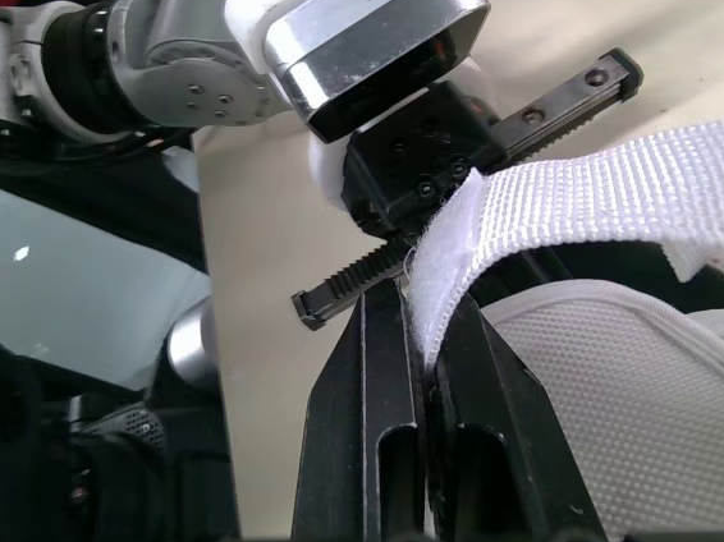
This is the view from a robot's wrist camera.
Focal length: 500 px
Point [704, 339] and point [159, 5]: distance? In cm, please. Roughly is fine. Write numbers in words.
Twenty-one centimetres.

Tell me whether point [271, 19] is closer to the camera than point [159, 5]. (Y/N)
Y.

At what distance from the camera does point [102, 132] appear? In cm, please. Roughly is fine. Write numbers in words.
Twenty-three centimetres.

